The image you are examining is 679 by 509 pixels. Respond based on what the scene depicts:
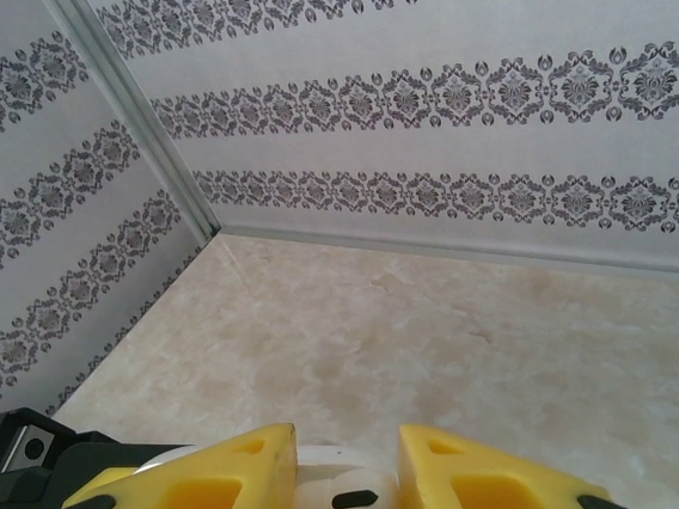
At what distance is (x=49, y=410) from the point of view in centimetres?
69.5

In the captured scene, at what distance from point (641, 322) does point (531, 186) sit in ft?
0.602

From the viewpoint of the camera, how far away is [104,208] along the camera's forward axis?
742 mm

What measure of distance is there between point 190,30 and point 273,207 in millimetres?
287

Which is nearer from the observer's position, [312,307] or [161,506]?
[161,506]

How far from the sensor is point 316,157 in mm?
665

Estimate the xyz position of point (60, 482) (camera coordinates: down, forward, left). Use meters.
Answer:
(0.057, 0.117, 0.070)

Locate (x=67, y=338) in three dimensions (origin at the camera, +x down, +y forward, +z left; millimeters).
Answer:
(128, 709, 412)

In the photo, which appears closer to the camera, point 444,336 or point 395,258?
point 444,336

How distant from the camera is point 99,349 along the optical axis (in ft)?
2.473

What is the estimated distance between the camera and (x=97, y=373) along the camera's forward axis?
66.7 centimetres

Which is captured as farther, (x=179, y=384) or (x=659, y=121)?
(x=179, y=384)

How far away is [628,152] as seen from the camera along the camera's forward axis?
1.509 feet

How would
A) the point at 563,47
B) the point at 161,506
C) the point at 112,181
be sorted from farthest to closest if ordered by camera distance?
the point at 112,181, the point at 563,47, the point at 161,506

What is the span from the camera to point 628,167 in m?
0.470

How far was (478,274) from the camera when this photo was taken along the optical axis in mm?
583

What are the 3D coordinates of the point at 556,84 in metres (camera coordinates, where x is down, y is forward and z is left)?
(-0.163, 0.450, -0.208)

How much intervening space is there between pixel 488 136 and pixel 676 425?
0.329 metres

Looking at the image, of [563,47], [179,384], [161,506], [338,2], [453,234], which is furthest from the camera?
[453,234]

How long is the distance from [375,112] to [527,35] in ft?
0.626

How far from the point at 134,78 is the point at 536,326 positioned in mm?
671

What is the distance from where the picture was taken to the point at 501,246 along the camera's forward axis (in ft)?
2.005

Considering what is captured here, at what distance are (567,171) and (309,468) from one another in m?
0.497
